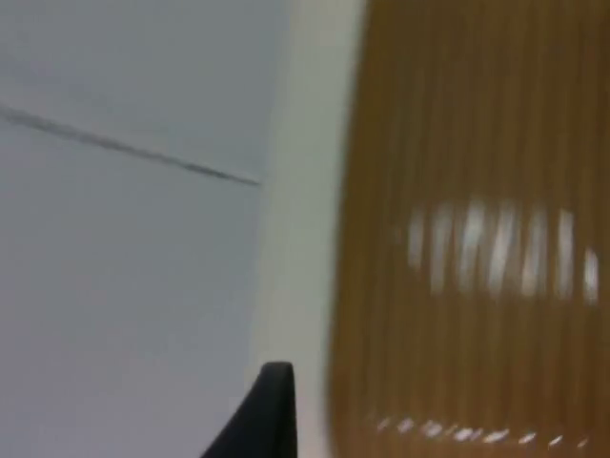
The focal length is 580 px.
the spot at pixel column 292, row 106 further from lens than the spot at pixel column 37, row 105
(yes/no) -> Yes.
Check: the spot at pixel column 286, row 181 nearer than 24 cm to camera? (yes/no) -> No.
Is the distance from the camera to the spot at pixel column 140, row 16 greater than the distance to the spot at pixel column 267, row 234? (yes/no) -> No.
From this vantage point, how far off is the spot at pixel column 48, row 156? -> Roughly 41.6 cm.
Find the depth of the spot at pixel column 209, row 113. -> About 49.7 cm.
